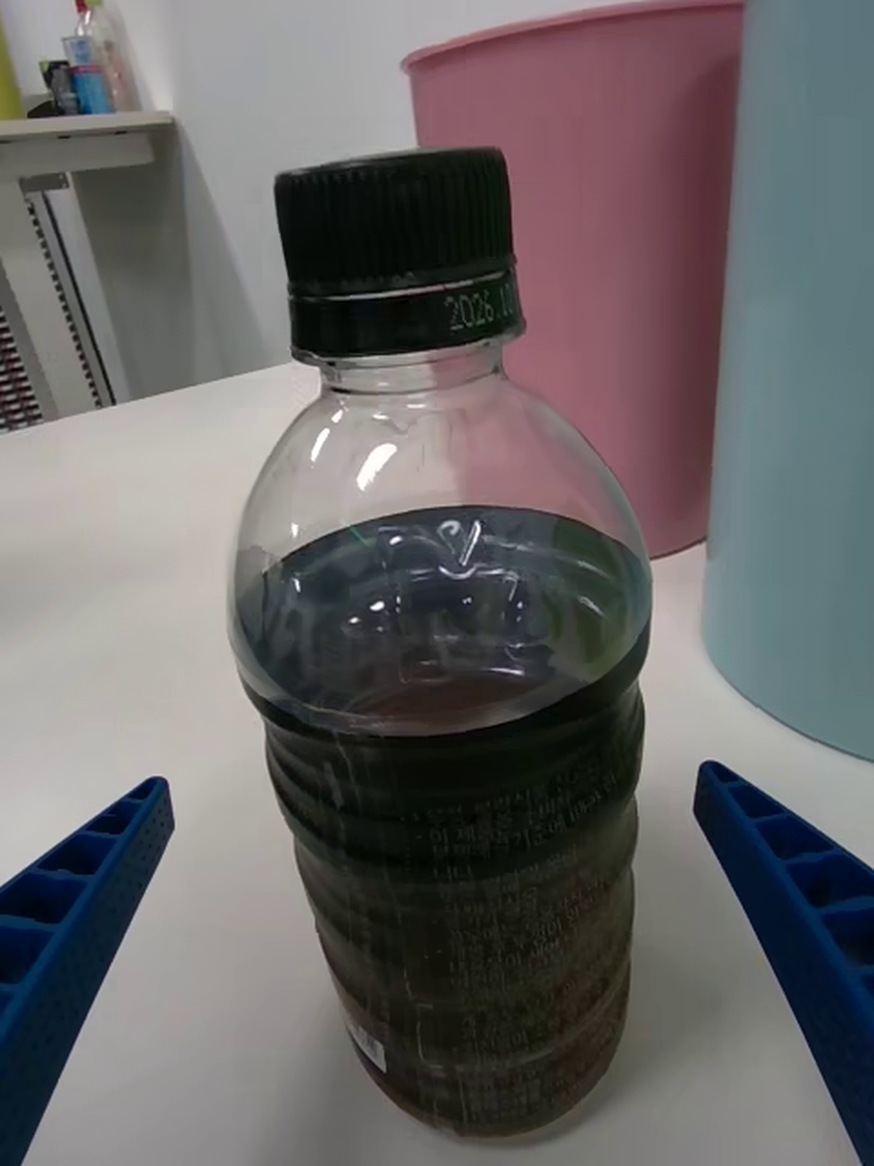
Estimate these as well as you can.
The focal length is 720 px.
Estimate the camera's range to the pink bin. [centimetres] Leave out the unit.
26.2
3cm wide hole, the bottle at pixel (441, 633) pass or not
No.
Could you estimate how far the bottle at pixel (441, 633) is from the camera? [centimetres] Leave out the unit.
9.3
